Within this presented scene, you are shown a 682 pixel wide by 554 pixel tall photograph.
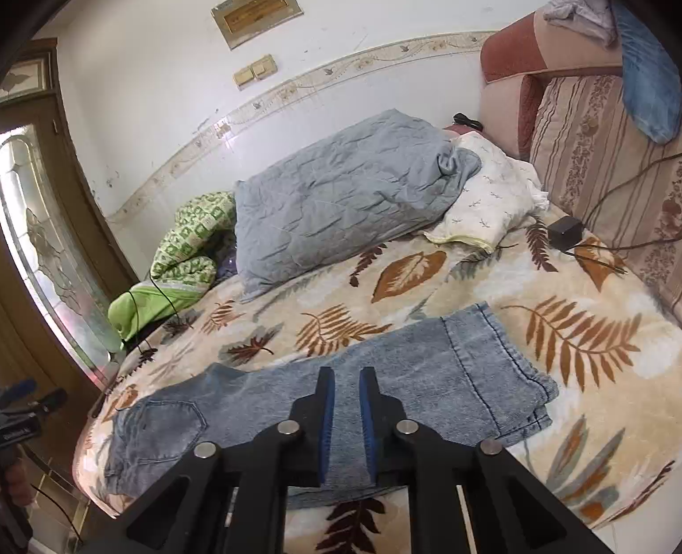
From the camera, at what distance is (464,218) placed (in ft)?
1.56

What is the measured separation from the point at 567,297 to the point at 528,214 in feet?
0.83

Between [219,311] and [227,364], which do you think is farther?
[219,311]

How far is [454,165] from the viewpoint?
494 mm

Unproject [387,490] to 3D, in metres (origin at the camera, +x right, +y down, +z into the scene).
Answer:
(0.040, 0.180, 0.177)

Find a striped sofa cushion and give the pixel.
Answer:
(613, 158)

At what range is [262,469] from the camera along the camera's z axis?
5.5cm

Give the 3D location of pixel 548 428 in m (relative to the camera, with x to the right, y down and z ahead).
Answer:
(0.184, 0.128, 0.159)

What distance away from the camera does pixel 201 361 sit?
1.627ft

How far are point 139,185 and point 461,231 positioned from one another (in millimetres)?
1403

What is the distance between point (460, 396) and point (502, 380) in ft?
0.15

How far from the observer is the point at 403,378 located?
0.842ft

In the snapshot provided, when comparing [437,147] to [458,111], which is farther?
[458,111]

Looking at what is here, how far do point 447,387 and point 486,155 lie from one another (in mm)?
524

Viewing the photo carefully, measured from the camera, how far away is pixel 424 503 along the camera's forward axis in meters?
0.04

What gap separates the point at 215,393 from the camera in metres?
0.36

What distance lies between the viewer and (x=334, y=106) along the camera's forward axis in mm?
873

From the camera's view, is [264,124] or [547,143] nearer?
[547,143]
